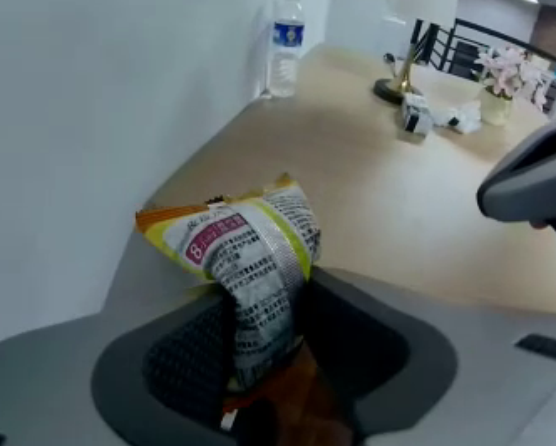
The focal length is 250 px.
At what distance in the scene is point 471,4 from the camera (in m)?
3.312

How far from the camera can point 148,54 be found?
195 millimetres

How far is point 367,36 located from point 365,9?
14.2 centimetres

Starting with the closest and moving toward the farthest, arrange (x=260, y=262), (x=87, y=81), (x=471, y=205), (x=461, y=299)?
(x=260, y=262), (x=87, y=81), (x=461, y=299), (x=471, y=205)

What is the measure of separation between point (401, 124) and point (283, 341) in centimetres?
51.1

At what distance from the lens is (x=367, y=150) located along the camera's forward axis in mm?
400

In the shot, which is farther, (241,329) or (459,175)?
(459,175)

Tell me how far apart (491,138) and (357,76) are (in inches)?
16.08

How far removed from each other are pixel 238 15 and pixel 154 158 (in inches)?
10.26

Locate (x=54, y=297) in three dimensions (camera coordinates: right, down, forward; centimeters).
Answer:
(-21.9, 9.0, 20.9)

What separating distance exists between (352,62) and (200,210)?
0.891 m

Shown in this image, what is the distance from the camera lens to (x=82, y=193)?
202 mm

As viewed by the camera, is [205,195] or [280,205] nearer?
[280,205]

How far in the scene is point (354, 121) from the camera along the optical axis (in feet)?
1.509

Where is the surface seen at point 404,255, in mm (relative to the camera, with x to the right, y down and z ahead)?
(141, 42, 278)

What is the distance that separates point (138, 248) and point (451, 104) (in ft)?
2.670

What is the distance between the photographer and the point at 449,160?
1.327 feet

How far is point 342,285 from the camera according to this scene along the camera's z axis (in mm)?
93

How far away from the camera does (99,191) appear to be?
220mm

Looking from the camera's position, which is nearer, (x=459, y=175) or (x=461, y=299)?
(x=461, y=299)

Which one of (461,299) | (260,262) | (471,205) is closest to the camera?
(260,262)

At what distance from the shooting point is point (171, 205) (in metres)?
0.292

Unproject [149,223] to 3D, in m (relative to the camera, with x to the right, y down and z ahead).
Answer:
(-0.055, 0.002, 0.103)
